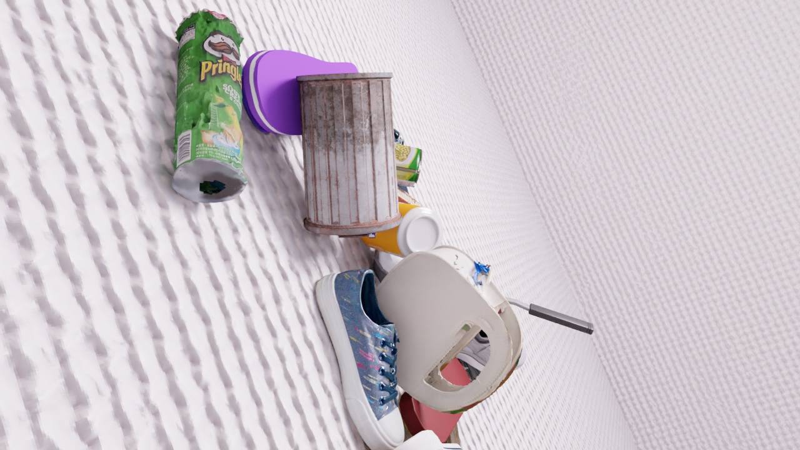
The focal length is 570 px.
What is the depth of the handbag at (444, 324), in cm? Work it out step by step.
Edge pixels: (430, 250), (469, 409)
Actual size parallel to the image plane ≈ 21.8 cm
Size in the image = √((469 - 430)² + (409 - 250)²) = 164 px
Depth = focal length · actual size / size in the image = 570 · 21.8 / 164 = 75.8 cm
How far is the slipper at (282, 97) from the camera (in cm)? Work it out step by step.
Edge pixels: (242, 71), (357, 71)
Actual size parallel to the image plane ≈ 16.1 cm
Size in the image = 357 - 242 = 115 px
Depth = focal length · actual size / size in the image = 570 · 16.1 / 115 = 79.8 cm
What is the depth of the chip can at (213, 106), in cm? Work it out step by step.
Edge pixels: (208, 9), (208, 202)
Actual size parallel to the image plane ≈ 20.8 cm
Size in the image = 202 - 9 = 193 px
Depth = focal length · actual size / size in the image = 570 · 20.8 / 193 = 61.4 cm
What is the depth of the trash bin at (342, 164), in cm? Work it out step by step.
Edge pixels: (345, 73), (352, 236)
Actual size parallel to the image plane ≈ 21.2 cm
Size in the image = √((352 - 345)² + (236 - 73)²) = 163 px
Depth = focal length · actual size / size in the image = 570 · 21.2 / 163 = 74.1 cm
